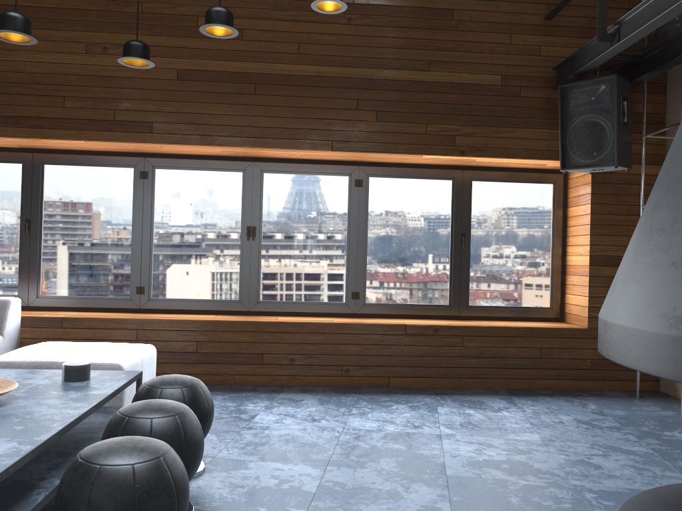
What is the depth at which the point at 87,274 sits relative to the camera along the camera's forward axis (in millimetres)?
5225

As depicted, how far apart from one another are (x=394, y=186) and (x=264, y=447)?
288 cm

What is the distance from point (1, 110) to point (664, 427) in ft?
17.9

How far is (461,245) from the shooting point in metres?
5.44

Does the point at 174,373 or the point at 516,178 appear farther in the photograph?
the point at 516,178

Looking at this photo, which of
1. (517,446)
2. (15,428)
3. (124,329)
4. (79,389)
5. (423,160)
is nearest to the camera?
(15,428)

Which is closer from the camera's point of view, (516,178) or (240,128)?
(240,128)

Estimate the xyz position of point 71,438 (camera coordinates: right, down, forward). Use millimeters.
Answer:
(-1179, 808, 2584)

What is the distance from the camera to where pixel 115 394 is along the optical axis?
106 inches

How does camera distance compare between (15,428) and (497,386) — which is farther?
(497,386)

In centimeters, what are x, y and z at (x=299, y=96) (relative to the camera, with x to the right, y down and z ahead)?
(-35, -131, 490)

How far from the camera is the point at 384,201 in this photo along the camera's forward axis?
5416mm

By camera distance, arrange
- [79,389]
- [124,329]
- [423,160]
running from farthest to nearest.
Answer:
[423,160] → [124,329] → [79,389]

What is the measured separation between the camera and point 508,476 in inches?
116

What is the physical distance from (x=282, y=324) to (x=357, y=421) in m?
1.28

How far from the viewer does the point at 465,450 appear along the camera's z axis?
332 centimetres

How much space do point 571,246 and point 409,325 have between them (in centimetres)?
173

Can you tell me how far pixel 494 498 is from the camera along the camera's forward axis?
105 inches

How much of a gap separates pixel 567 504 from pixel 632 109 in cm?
375

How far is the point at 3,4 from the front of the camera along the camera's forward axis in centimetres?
473

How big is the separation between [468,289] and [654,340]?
4367 mm

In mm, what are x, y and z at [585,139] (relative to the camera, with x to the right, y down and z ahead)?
(2034, -958, 4921)

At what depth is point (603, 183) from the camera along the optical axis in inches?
200
